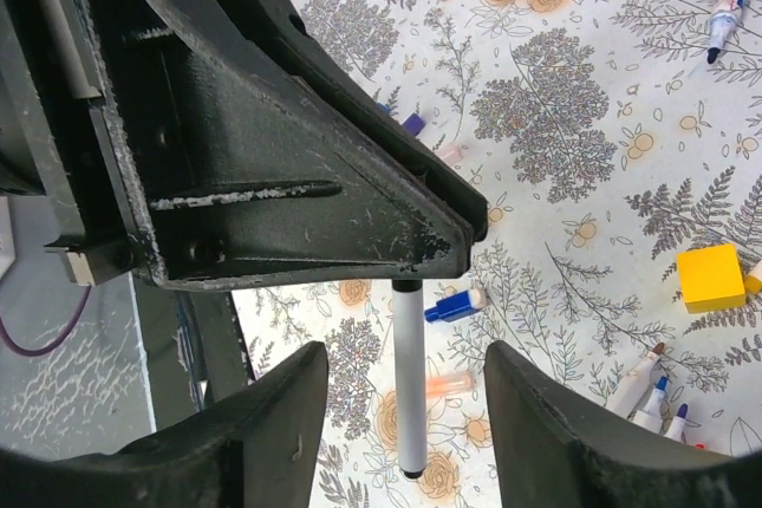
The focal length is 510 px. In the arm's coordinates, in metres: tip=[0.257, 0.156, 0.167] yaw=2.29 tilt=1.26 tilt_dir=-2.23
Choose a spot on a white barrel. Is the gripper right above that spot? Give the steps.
White barrel: pixel (409, 390)
Going straight down, the gripper lands at: (405, 352)
Error right in the image ~ -0.004 m
Error up in the image ~ -0.009 m
Image right, in the arm's axes = (cos(yaw), sin(yaw)) = (cos(2.29), sin(2.29)) = (-0.659, 0.752)
Image up, in the arm's axes = (-sin(yaw), cos(yaw)) = (-0.752, -0.659)
Move = error right * image right + error up * image up = -0.004 * (-0.659, 0.752) + (-0.009) * (-0.752, -0.659) = (0.009, 0.003) m
New position = tip + move = (0.257, 0.156) + (0.009, 0.003) = (0.266, 0.159) m
Length of the move = sqrt(0.009**2 + 0.003**2) = 0.009 m
Lined up (within 0.02 m)? 0.009 < 0.02, so yes
